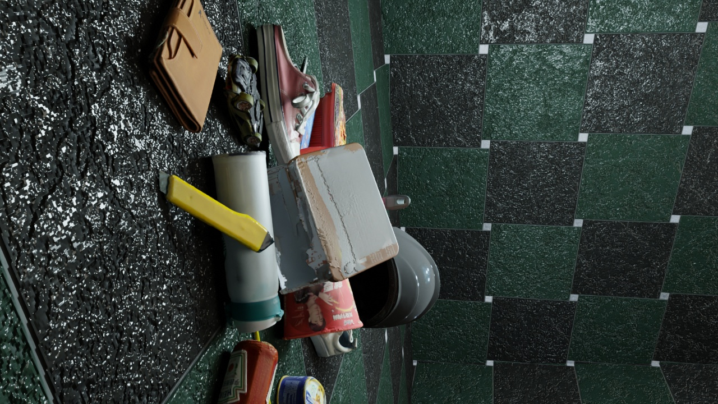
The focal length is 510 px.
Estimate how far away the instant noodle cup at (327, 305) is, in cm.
87.7
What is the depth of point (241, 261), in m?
0.613
